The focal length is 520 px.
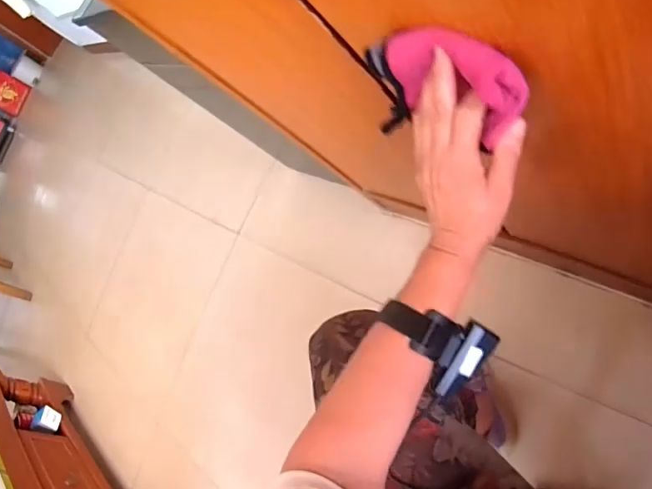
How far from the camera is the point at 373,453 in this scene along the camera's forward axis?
36.9cm

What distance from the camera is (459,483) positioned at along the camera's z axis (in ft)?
1.590

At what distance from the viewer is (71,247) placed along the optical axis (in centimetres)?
212.9

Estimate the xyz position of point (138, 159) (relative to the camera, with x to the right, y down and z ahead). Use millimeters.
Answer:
(-756, -338, 1940)

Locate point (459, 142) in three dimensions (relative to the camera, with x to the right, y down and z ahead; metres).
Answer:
(0.097, -0.076, 0.366)

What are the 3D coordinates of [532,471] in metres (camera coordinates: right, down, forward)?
(0.349, 0.396, 0.775)

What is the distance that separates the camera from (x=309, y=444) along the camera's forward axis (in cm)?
37.1

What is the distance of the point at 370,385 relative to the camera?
1.246 ft

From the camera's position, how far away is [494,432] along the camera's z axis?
785mm

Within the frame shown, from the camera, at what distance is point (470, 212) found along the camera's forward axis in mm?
380

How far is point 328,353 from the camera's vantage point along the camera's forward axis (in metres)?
0.535

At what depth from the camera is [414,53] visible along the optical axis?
0.357 meters
